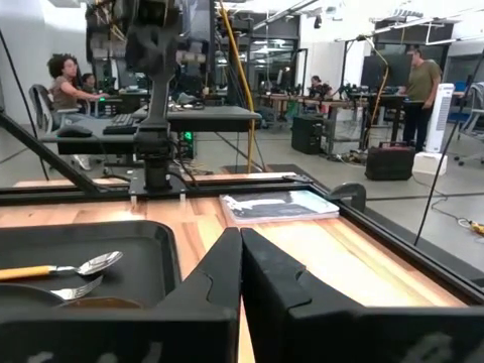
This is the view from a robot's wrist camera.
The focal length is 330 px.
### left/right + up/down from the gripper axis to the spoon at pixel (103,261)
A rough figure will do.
You'd move 16cm to the left and 21cm down.

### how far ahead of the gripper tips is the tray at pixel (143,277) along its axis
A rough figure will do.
Approximately 28cm.

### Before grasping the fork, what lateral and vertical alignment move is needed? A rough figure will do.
Shift 19cm to the left and 22cm down.

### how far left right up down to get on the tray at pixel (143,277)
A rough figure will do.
Translate 10cm to the left and 22cm down.

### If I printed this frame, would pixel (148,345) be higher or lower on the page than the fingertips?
In the frame, pixel (148,345) appears lower than the fingertips.

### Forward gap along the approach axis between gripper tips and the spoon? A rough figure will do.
Around 30cm forward.

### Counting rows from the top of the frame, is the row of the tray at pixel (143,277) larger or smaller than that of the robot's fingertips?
The row number is larger for the tray at pixel (143,277).

